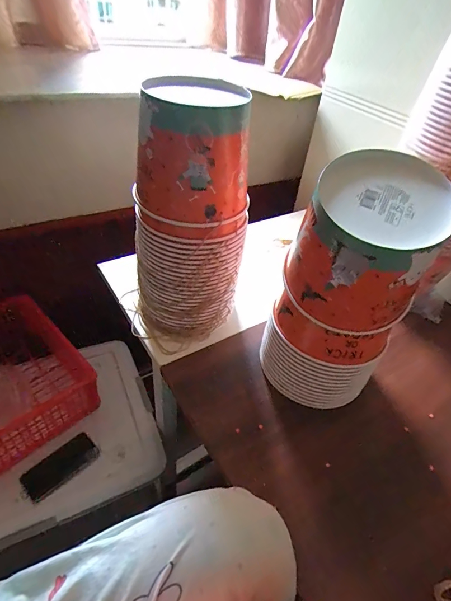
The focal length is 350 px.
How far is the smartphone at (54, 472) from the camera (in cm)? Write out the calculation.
Opposite edges: (23, 492), (93, 441)
Physical size parallel to the image plane ≈ 19.7 cm
Size in pixels = √((93 − 23)² + (492 − 441)²) = 87 px
Depth = focal length × physical size / size in pixels = 350 × 19.7 / 87 = 79.3 cm
